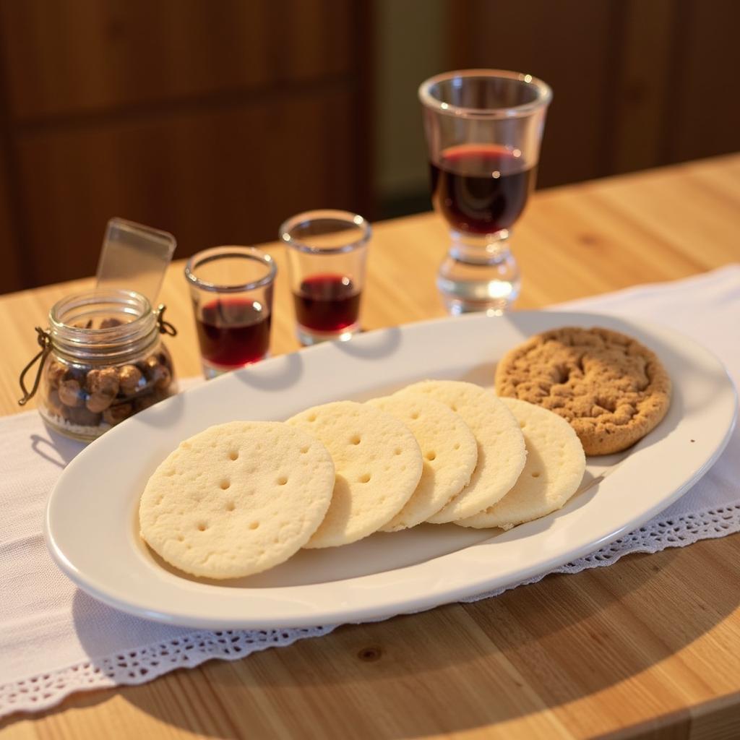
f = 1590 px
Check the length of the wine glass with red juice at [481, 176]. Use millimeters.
120 mm
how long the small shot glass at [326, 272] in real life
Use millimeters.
63 mm
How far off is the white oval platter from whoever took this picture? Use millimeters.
628 mm
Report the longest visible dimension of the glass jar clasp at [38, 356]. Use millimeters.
34 mm
